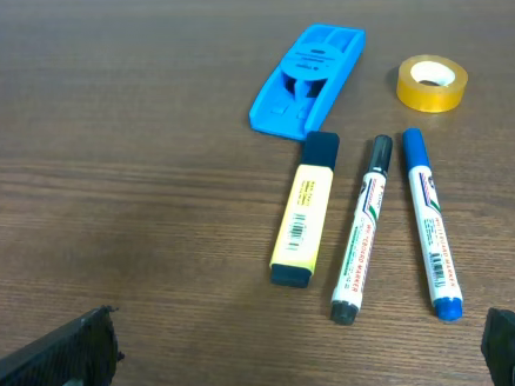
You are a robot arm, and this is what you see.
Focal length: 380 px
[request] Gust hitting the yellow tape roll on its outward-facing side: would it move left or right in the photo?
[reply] Left.
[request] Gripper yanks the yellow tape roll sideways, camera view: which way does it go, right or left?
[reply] Left.
